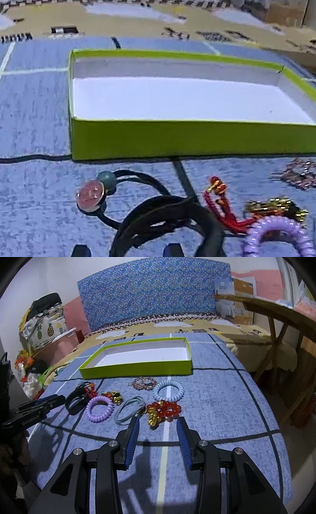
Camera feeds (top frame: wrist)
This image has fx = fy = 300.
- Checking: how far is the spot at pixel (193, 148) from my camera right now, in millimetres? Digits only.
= 226
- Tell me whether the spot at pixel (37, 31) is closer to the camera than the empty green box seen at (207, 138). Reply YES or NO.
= NO
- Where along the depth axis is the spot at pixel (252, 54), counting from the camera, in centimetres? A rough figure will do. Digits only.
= 50
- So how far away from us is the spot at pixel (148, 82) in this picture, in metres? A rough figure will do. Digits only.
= 0.33
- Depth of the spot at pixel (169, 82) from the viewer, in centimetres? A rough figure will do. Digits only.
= 34
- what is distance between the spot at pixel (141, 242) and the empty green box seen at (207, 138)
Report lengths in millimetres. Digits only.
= 98
